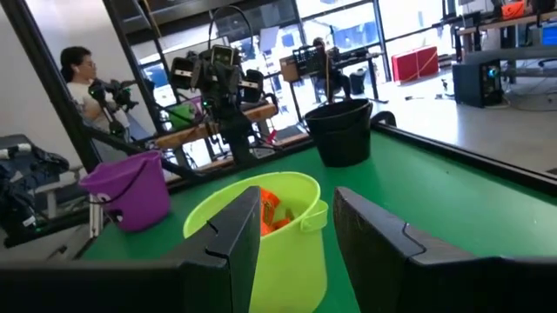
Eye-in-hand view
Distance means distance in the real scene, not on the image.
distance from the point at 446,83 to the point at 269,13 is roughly 2.56 meters
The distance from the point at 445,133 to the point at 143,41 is 2.97 meters.
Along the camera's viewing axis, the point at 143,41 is 2.67 meters out.
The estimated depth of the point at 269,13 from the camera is 3.72 meters.
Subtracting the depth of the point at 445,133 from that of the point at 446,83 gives 1.16 meters.
